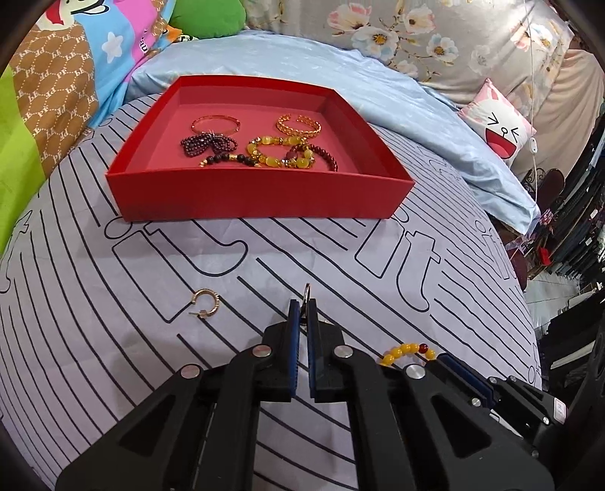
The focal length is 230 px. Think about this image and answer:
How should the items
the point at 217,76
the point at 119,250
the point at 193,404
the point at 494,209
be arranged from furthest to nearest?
the point at 494,209 > the point at 217,76 > the point at 119,250 > the point at 193,404

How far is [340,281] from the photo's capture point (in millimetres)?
167

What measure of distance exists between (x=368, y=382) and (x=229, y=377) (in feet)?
0.144

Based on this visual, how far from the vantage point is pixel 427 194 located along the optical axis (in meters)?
0.279

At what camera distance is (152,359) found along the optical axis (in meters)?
0.104

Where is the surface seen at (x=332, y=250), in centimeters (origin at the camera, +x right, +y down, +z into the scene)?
(2.4, 0.4, 18.1)

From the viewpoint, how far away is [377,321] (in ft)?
0.513

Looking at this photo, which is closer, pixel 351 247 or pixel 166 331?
pixel 166 331

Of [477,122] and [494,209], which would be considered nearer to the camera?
[494,209]

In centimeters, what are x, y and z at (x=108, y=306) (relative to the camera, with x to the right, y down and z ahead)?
(-12.7, 4.0, 10.9)

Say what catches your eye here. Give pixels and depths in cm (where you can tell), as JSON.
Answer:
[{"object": "gold earring", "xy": [306, 293]}, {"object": "white face cushion", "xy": [499, 128]}, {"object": "red tray", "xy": [261, 198], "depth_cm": 16.2}, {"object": "light blue blanket", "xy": [340, 72], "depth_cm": 48.9}]

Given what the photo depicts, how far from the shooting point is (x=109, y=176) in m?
0.106

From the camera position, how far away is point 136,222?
0.488 ft

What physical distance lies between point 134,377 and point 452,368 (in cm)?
20.3

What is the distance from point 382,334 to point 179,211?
0.172m

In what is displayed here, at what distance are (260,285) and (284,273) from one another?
1.9cm

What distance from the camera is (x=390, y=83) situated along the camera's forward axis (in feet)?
2.094

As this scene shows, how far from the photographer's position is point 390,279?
180 mm
